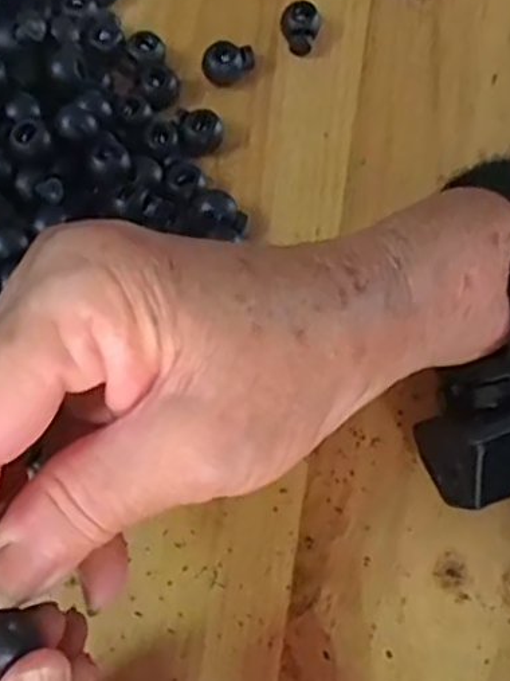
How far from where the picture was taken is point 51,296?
15.7 centimetres

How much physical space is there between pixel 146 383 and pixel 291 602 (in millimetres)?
121

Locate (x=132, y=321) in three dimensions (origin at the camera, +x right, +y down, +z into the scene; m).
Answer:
(-0.025, -0.004, 0.158)

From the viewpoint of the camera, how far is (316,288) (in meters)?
0.175

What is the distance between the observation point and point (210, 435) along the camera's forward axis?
0.160 m

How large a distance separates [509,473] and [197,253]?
12.8 cm

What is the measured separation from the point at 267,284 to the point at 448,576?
142mm

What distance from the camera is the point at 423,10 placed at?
342mm

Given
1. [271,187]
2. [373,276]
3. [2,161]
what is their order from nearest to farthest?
[373,276], [2,161], [271,187]

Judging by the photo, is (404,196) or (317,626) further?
(404,196)

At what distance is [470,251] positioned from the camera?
19.9 cm

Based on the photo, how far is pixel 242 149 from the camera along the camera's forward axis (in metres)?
0.314

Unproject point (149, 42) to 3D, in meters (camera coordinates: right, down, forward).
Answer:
(-0.041, -0.114, 0.316)

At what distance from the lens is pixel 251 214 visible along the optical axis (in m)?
0.304

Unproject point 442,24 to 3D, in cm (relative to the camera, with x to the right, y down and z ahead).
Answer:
(7.5, -12.7, 33.9)

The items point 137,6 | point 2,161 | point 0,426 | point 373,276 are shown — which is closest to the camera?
point 0,426

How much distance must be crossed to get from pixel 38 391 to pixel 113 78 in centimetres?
19.7

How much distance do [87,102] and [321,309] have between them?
6.54 inches

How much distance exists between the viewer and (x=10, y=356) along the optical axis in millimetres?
155

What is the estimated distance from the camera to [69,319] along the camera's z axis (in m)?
0.156

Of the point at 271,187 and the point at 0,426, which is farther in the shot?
the point at 271,187

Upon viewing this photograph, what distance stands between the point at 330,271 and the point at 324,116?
0.516ft

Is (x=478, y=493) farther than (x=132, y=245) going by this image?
Yes
